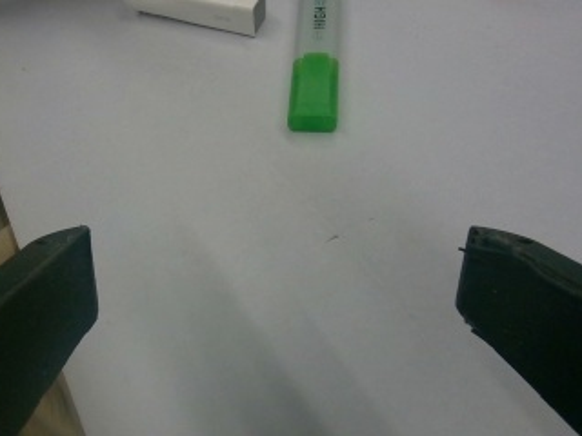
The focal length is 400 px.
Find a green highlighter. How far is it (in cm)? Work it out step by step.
Pixel: (313, 115)
Endpoints: (293, 66), (337, 66)
Size in pixels = 337 - 293 = 44 px
Real size ~ 2.2 cm
Distance = focal length * real size / size in pixels = 400 * 2.2 / 44 = 20.0 cm
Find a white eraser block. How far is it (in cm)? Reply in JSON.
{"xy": [224, 19], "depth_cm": 23.6}
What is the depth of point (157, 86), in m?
0.228
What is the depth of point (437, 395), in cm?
13.5
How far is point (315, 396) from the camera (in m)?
0.139
